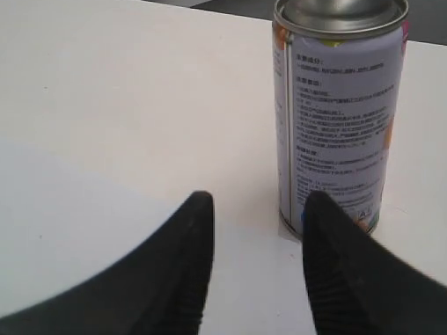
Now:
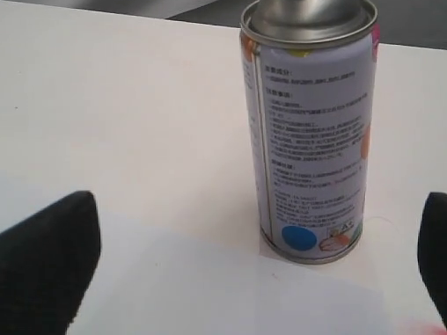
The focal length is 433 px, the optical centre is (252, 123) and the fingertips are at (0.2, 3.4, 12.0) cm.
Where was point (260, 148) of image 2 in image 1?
[286, 134]
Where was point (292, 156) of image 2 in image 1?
[317, 143]
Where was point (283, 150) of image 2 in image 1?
[309, 137]
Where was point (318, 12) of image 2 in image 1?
[352, 4]
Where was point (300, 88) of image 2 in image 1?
[330, 77]
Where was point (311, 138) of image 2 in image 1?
[336, 126]
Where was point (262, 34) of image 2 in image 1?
[296, 23]
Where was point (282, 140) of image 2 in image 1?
[308, 127]
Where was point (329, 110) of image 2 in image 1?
[356, 99]
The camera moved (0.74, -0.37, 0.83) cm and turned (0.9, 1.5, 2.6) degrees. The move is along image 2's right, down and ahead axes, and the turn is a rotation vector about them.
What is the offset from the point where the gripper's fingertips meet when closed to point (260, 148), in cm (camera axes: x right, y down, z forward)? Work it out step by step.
Match in image 1: (286, 134)
Lens distortion: small
Without the rotation = (286, 134) rotated by (-0.9, -1.5, -2.6) degrees = (275, 139)
Disparity in x = 275 - 260 = 15 px
Pixels from centre = 275 - 252 = 23 px
Depth = (focal length * move right - pixels from centre * move ahead) / disparity = (433 * 0.74 - 23 * 0.83) / 15 = (320.42 - 19.09) / 15 = 301.33 / 15 = 20.1 cm
Right of the camera = (x - centre x) * depth / focal length = (260 - 252) * 20.1 / 433 = 0.4 cm
Down from the camera = (y - centre y) * depth / focal length = (148 - 123) * 20.1 / 433 = 1.2 cm
Offset = (right, down, depth) - fingertips = (0.4, 1.2, 20.1) - (0.2, 3.4, 12.0) = (0.2, -2.2, 8.1) cm
Between the fingers? no
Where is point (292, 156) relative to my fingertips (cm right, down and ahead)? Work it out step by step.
Match in image 1: (317, 143)
Lens distortion: small
Without the rotation = (317, 143) rotated by (-0.9, -1.5, -2.6) degrees = (306, 147)
Disparity in x = 306 - 292 = 14 px
Pixels from centre = 306 - 252 = 54 px
Depth = (focal length * move right - pixels from centre * move ahead) / disparity = (433 * 0.74 - 54 * 0.83) / 14 = (320.42 - 44.82) / 14 = 275.6 / 14 = 19.7 cm
Right of the camera = (x - centre x) * depth / focal length = (292 - 252) * 19.7 / 433 = 1.8 cm
Down from the camera = (y - centre y) * depth / focal length = (156 - 123) * 19.7 / 433 = 1.5 cm
Offset = (right, down, depth) - fingertips = (1.8, 1.5, 19.7) - (0.2, 3.4, 12.0) = (1.6, -1.9, 7.7) cm
Between the fingers? no
